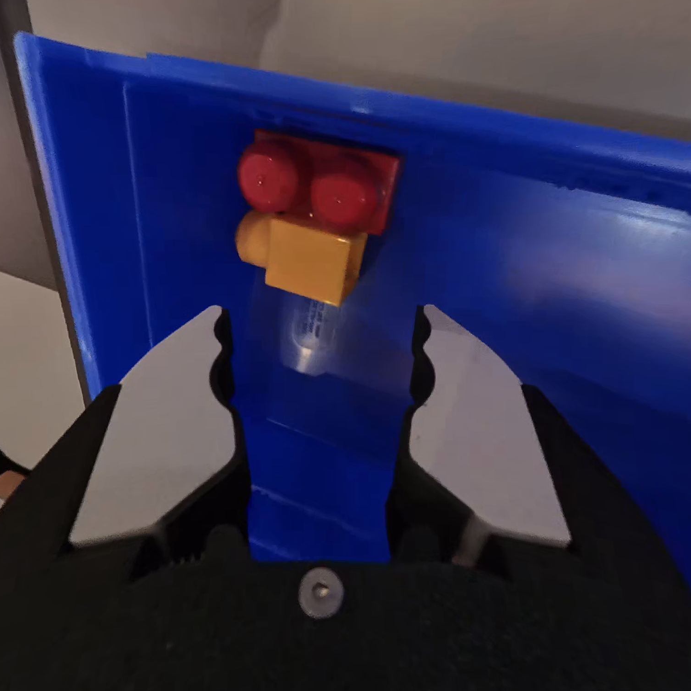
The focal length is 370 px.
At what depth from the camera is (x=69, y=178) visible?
0.097 m

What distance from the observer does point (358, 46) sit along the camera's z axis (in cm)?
14.6

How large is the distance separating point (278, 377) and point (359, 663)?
203 mm

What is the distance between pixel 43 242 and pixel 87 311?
0.187 meters

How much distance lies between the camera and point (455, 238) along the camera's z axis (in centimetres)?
17.1

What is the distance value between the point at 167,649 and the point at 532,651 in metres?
0.043

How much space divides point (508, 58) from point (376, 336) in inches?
5.12

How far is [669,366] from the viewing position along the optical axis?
174mm

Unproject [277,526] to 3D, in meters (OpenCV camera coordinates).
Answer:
(-0.038, 0.100, 0.208)

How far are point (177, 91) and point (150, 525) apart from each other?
106 mm

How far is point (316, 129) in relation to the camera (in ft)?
0.371

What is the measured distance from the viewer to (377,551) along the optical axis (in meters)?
0.207

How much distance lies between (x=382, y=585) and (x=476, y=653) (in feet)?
0.041

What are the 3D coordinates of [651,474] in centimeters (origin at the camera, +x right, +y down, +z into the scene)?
(15.7, 6.6, 20.2)

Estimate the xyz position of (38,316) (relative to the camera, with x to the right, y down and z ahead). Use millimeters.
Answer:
(-247, -24, 284)

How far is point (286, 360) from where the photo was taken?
233 millimetres

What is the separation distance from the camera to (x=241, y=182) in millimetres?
142

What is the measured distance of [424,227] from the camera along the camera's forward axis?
172mm
